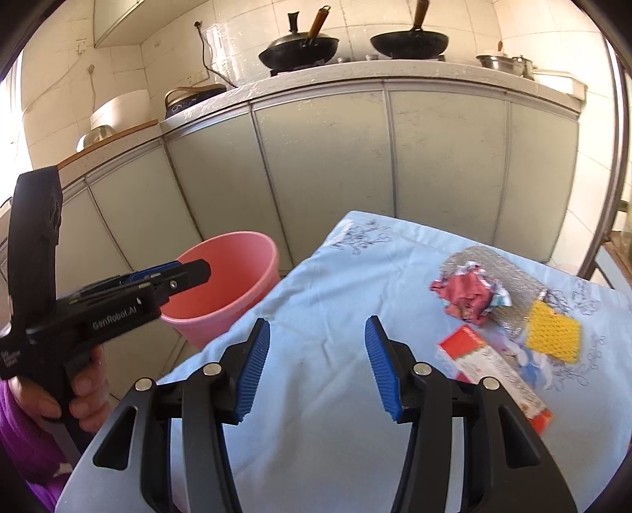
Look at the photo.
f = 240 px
is pixel (x=209, y=91) closer than 50 cm to the camera
Reply YES or NO.
NO
Checking: how far is pixel (x=471, y=161) from my camera right now? (in centimeters)
58.9 cm
Would you say pixel (x=277, y=362) or pixel (x=452, y=213) is farther from the camera?
pixel (x=452, y=213)
For this image, determine the depth of pixel (x=415, y=309). (in centimeters)
24.8 cm
Which is the more distant of pixel (x=312, y=77) and pixel (x=292, y=65)?
pixel (x=292, y=65)
What is the direct line distance between pixel (x=415, y=309) and pixel (x=452, y=213)? (in centimeters)
61.5 cm
Between pixel (x=471, y=161) and pixel (x=277, y=362), what's the distance? (in centimeters)
74.8 cm
